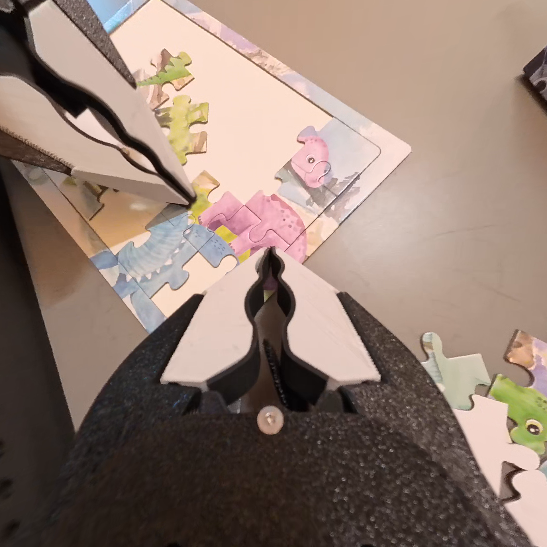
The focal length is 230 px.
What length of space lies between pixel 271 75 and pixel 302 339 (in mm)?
213

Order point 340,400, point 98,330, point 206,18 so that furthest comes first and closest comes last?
point 206,18, point 98,330, point 340,400

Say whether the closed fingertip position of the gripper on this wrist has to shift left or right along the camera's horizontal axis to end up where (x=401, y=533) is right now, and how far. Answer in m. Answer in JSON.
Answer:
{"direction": "right", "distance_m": 0.022}

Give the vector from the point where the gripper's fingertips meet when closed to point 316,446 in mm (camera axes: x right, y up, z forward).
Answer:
(10, -51, -105)

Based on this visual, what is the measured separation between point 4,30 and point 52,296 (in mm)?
151

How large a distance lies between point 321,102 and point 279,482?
21.7cm

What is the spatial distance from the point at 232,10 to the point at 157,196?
19.5 centimetres

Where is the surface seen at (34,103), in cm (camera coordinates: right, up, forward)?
(-11.1, 7.9, 10.6)

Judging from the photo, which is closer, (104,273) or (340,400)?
(340,400)

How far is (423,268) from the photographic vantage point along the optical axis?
5.58 inches

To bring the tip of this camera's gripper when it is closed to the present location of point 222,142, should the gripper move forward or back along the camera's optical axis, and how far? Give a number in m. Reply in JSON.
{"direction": "forward", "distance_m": 0.027}

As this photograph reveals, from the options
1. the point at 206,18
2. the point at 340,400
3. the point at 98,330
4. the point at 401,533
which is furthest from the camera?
the point at 206,18

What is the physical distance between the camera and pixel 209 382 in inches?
2.49

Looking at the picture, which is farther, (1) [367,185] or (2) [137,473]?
(1) [367,185]

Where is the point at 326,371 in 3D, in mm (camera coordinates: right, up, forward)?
(15, -28, 66)

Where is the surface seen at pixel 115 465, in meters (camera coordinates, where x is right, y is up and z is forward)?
(-0.031, -0.037, 0.045)

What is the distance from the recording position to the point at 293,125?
0.571 feet

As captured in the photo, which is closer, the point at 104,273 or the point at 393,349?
the point at 393,349

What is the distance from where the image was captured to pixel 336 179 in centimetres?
16.1

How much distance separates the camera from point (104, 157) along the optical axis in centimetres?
12.5

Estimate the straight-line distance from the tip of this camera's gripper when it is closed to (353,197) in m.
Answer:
0.067

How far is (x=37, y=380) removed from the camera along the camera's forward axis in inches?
5.88

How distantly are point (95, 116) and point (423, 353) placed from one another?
9.77 inches

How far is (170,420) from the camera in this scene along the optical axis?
0.051 meters

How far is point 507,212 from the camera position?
14.2 centimetres

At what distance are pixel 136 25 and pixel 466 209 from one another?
32.5 centimetres

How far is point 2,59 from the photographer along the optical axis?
0.336ft
